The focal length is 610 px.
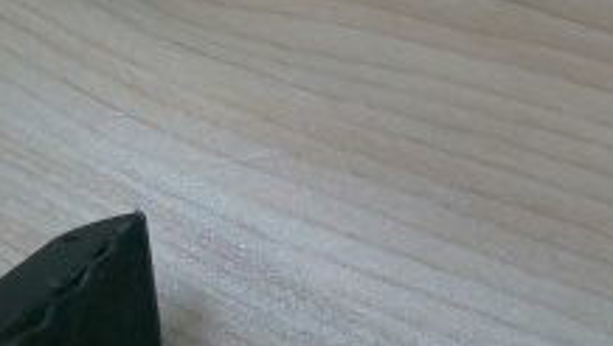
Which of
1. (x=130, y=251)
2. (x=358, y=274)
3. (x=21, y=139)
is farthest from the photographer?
(x=21, y=139)

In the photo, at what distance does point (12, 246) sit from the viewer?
0.368 ft

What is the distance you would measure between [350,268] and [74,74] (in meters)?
0.07

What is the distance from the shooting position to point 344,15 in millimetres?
129

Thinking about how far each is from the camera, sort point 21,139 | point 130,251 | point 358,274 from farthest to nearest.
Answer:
point 21,139 > point 358,274 > point 130,251

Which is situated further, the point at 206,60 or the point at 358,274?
the point at 206,60

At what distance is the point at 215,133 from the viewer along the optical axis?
118 millimetres

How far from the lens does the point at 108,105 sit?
0.410 feet

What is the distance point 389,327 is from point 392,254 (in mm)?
12

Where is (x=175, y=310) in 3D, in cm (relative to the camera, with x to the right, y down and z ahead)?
(-2.1, 2.2, 10.2)

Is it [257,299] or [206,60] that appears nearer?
[257,299]

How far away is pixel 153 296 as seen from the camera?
0.09 meters

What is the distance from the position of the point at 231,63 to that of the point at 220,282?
4.6cm

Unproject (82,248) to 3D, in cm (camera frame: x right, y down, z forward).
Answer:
(-2.6, 0.9, 7.6)

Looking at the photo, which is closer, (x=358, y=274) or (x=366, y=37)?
(x=358, y=274)

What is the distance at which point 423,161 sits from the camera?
0.11 m

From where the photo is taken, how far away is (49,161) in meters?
0.12

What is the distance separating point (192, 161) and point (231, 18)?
0.04m

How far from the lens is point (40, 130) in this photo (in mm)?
124

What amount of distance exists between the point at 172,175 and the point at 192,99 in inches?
0.67

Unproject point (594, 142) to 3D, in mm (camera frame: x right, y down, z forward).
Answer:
(53, -6, 107)

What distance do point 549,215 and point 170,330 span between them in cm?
6.6

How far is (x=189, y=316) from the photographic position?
0.332 feet
